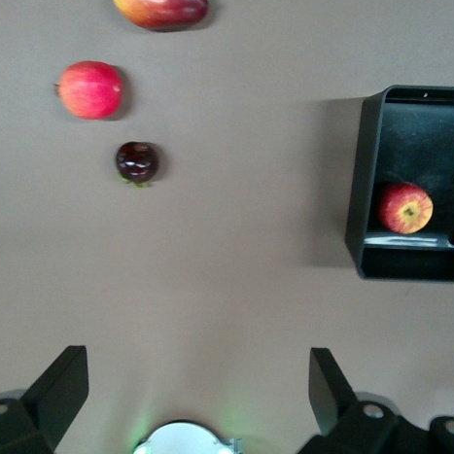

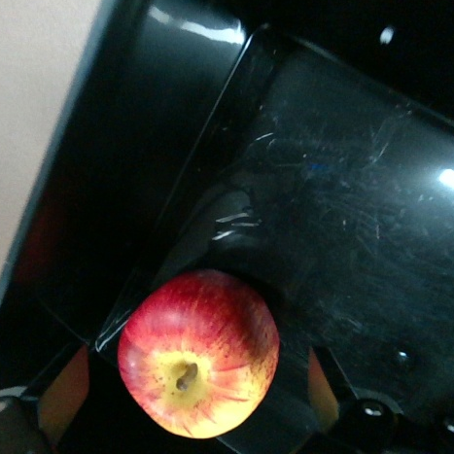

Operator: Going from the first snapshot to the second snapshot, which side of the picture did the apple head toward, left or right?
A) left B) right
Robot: A)
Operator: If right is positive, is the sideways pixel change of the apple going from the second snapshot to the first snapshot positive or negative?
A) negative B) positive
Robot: B)
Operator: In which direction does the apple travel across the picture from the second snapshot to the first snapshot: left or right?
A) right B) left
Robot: A)
